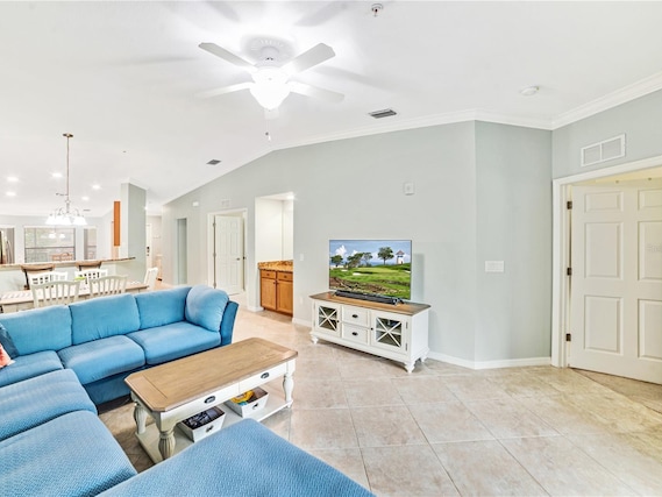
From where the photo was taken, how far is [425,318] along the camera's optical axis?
354 centimetres

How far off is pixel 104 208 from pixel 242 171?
6.77m

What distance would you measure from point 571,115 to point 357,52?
7.89ft

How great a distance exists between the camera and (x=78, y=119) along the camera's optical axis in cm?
335

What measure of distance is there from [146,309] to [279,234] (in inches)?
128

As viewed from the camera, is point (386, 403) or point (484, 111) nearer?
point (386, 403)

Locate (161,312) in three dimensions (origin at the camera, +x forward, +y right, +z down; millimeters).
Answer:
(3122, -1747, 656)

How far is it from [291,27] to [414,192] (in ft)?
7.42

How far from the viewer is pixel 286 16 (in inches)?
77.1

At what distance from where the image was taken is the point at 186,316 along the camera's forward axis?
10.7ft

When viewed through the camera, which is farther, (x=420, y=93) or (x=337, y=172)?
(x=337, y=172)

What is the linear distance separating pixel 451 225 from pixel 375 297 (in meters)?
1.19

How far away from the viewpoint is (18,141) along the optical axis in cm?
387

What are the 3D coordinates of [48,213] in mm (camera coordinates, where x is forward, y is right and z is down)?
(9548, -9043, -1116)

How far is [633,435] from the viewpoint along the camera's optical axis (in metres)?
2.30

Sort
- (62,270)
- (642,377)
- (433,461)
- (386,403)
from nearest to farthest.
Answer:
1. (433,461)
2. (386,403)
3. (642,377)
4. (62,270)

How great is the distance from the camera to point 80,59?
2313 millimetres

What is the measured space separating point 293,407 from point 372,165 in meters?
2.94

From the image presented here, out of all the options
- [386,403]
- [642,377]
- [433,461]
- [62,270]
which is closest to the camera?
[433,461]

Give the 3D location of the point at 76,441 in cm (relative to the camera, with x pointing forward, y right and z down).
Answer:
(132, -112, 85)

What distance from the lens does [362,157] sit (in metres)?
4.15

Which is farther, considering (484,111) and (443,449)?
(484,111)

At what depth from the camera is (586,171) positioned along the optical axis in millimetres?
3178
